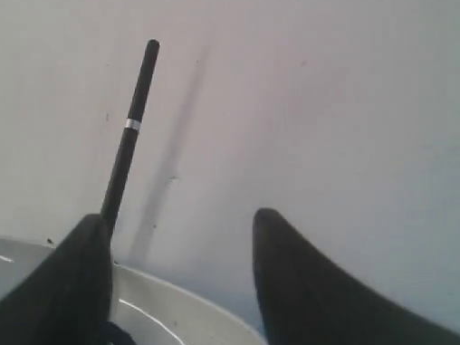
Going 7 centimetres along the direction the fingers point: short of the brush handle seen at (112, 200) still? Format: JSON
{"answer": true}

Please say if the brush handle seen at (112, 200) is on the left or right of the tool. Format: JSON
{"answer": "left"}

